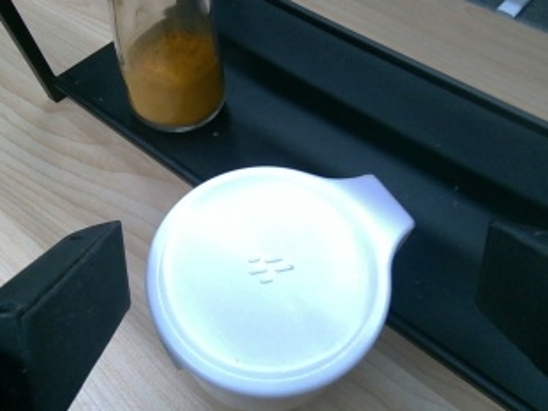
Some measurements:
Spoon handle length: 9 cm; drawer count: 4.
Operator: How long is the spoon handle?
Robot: 9 cm
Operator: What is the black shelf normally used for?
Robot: Holding or storing small items.
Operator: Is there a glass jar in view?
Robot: Yes, a glass jar is standing on the black shelf.
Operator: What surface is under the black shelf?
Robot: It's a light wood-grain surface.
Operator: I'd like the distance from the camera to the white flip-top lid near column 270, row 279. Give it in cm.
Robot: The depth of the white flip-top lid near column 270, row 279 is 9.0 cm.
